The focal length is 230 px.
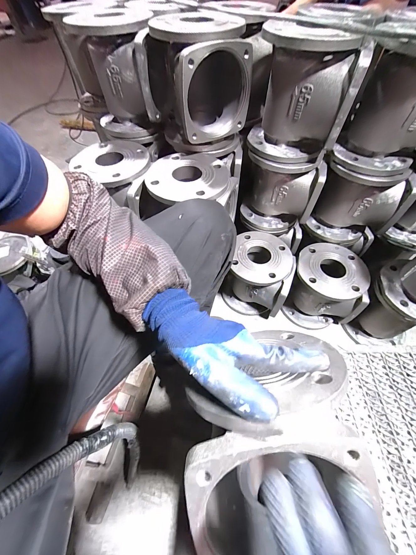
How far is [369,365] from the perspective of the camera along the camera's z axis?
45.1 centimetres

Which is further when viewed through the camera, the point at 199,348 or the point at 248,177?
the point at 248,177

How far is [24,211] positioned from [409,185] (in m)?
0.684

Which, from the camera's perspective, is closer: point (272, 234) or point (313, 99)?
point (313, 99)

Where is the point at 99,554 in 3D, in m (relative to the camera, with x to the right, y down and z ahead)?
(-0.216, 0.551, 0.451)

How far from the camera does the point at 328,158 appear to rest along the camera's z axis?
0.518 m

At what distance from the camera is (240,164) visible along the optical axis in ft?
1.829

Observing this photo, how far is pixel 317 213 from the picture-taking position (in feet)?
2.105

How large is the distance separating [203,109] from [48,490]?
75.2 centimetres

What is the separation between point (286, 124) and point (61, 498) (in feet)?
2.227

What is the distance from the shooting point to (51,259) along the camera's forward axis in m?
0.682

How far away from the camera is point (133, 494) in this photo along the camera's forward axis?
500 mm

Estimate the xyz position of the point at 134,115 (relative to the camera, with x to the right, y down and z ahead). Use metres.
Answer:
(-0.179, -0.391, 0.548)

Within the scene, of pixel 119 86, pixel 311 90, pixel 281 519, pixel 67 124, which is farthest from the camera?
pixel 67 124

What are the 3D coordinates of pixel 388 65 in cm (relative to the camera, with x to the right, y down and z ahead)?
(32.3, -38.1, 40.6)

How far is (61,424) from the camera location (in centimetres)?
27.7

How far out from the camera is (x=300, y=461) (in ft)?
0.566

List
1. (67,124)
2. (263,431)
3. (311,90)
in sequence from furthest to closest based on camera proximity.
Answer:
(67,124)
(311,90)
(263,431)

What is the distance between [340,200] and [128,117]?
22.20 inches

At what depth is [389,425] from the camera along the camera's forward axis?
1.304 feet

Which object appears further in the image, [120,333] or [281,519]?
[120,333]

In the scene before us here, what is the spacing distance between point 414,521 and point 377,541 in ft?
1.117

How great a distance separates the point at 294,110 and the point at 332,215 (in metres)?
0.285
